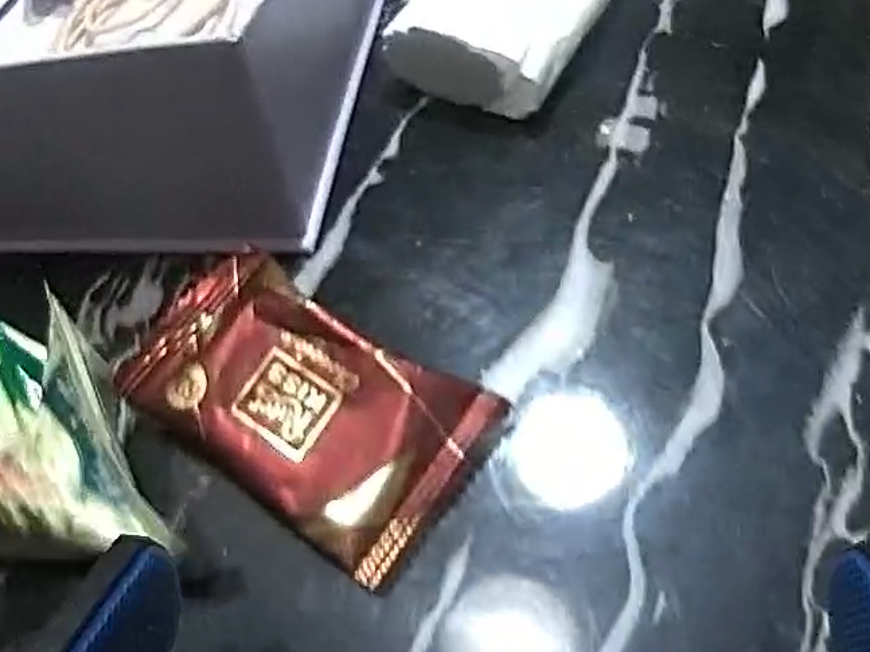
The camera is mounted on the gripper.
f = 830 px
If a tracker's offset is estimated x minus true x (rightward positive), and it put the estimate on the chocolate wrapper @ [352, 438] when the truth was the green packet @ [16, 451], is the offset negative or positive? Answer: positive
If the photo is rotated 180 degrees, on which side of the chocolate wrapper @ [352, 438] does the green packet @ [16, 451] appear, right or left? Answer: right
